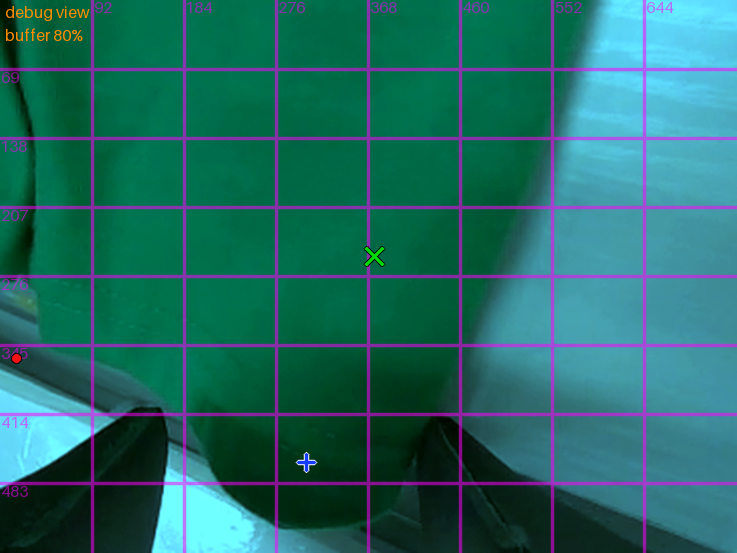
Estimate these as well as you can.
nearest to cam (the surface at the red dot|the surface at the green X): the surface at the green X
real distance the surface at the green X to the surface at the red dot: 13cm
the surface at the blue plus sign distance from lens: 15cm
